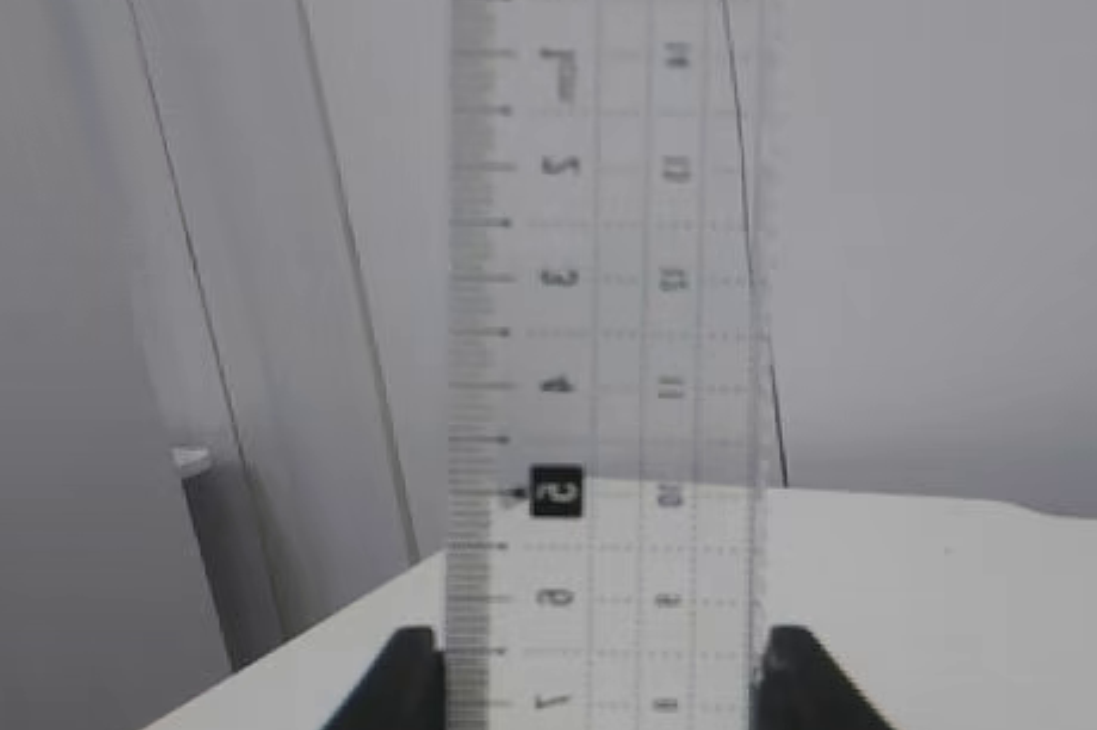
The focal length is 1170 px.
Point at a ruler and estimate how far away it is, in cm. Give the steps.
Position in the image: (609, 354)
Opposite edges: (450, 458), (765, 462)
Size in the image = √((765 - 450)² + (462 - 458)²) = 315 px
Real size ≈ 3.0 cm
Depth = focal length × real size / size in the image = 1170 × 3.0 / 315 = 11.1 cm
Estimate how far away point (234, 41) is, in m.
1.218
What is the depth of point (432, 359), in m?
1.182
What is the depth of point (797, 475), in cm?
102.8
